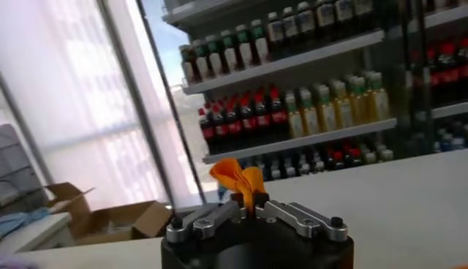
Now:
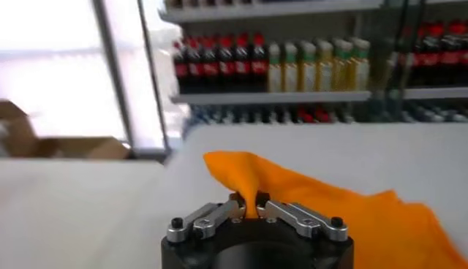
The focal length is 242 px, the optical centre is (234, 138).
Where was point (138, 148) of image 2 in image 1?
[179, 208]
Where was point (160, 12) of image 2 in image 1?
[183, 86]
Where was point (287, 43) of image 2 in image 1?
[301, 90]
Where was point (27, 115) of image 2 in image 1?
[82, 193]
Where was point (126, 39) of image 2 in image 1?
[157, 113]
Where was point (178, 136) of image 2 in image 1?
[215, 191]
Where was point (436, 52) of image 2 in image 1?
[455, 68]
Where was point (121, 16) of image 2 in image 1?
[151, 94]
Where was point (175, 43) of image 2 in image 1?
[199, 110]
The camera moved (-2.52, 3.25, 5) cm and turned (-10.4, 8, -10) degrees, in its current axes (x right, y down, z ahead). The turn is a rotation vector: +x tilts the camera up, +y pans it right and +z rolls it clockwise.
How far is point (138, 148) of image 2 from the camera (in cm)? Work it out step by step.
Same point in image 1: (179, 208)
Lens distortion: small
With the camera's turn undone = (179, 208) rotated by (10.4, -8, 10) degrees = (137, 151)
Shift in y = 151 - 148 = 3 px, too small to triangulate
Estimated depth ≈ 212.0 cm
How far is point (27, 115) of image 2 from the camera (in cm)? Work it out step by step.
Same point in image 1: (82, 193)
Lens distortion: small
With the camera's turn undone = (82, 193) rotated by (10.4, -8, 10) degrees = (29, 119)
Shift in y = 119 - 115 = 4 px, too small to triangulate
Estimated depth ≈ 194.5 cm
